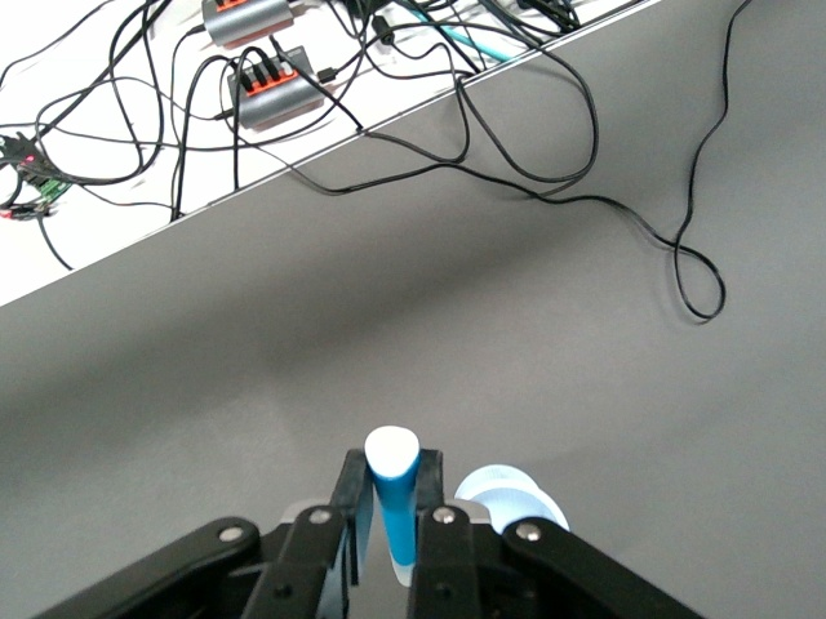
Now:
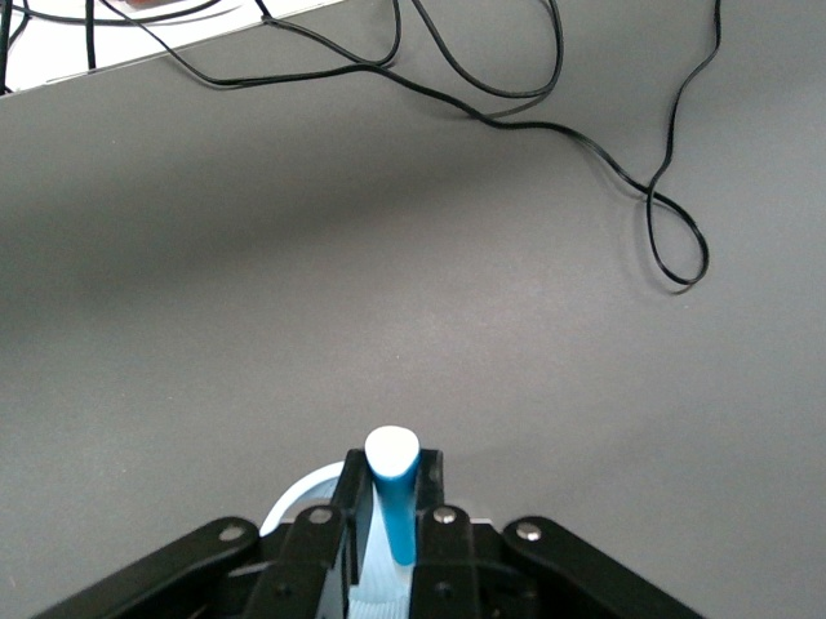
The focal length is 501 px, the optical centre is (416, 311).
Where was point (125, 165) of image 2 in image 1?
[277, 265]
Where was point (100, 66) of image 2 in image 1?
[242, 185]
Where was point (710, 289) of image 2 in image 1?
[728, 319]
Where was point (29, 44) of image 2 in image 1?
[190, 173]
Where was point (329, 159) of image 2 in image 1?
[426, 244]
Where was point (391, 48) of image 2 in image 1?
[464, 145]
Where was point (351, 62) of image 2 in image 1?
[433, 161]
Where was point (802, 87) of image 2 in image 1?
[799, 138]
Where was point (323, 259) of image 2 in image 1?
[433, 324]
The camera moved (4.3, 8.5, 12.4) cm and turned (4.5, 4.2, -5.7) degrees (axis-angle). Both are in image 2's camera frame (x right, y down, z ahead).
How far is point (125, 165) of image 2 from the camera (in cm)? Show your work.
Same point in image 1: (277, 265)
Lens distortion: small
Corrected for the turn = (277, 265) rotated by (-4.5, -4.2, 5.7) degrees = (241, 288)
Parallax in y = 288 − 165 = 123 px
Pixels from centre = 288 − 311 = -23 px
Depth = (focal length × move down − pixels from centre × move ahead) ÷ parallax = (501 × 8.5 − (-23) × 12.4) ÷ 123 = (4258.5 − (-285.2)) ÷ 123 = 4543.7 ÷ 123 = 36.9 cm
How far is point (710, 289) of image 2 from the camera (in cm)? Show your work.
Same point in image 1: (728, 319)
Lens distortion: small
Corrected for the turn = (728, 319) rotated by (-4.5, -4.2, 5.7) degrees = (677, 385)
Parallax in y = 385 − 289 = 96 px
Pixels from centre = 385 − 311 = 74 px
Depth = (focal length × move down − pixels from centre × move ahead) ÷ parallax = (501 × 8.5 − 74 × 12.4) ÷ 96 = (4258.5 − 917.6) ÷ 96 = 3340.9 ÷ 96 = 34.8 cm
